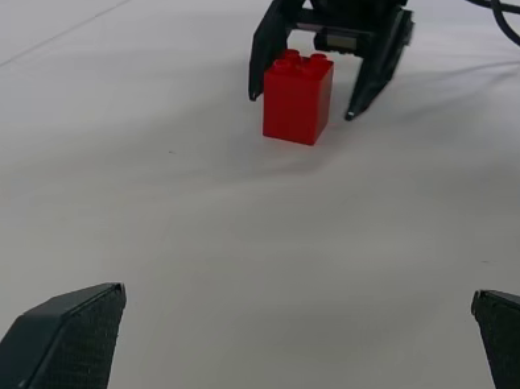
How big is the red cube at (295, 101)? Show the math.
Actual span ≈ 4.4 cm
Edge pixels: (291, 140), (300, 57)
Span in the image = sqrt((300 - 291)^2 + (140 - 57)^2) = 83 px
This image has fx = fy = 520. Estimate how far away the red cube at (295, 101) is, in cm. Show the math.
Distance from the camera = focal length * actual span / span in the image = 520 * 4.4 / 83 = 27.6 cm
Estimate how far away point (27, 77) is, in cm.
36.5
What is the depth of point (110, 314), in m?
0.09
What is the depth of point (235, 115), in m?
0.32
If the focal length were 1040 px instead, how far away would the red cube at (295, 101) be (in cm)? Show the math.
Distance from the camera = focal length * actual span / span in the image = 1040 * 4.4 / 83 = 55.1 cm
